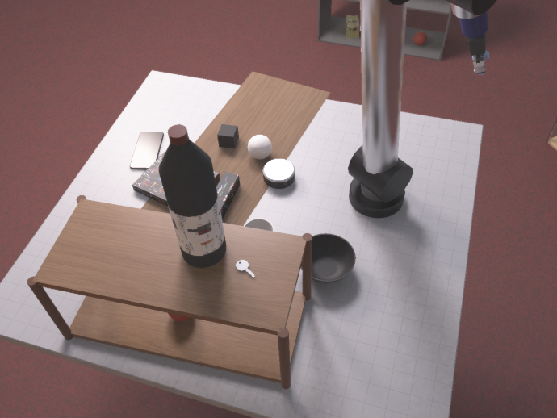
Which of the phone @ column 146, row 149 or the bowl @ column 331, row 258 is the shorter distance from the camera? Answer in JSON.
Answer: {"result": "bowl"}
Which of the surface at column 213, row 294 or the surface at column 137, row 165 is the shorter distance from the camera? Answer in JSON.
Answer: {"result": "surface at column 213, row 294"}
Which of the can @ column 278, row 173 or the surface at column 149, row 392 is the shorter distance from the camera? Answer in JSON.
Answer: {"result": "can @ column 278, row 173"}
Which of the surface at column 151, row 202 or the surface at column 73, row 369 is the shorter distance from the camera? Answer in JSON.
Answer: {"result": "surface at column 151, row 202"}
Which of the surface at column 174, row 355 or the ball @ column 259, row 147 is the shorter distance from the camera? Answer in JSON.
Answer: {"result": "surface at column 174, row 355"}
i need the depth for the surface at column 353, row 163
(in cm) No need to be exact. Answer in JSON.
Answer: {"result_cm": 138}
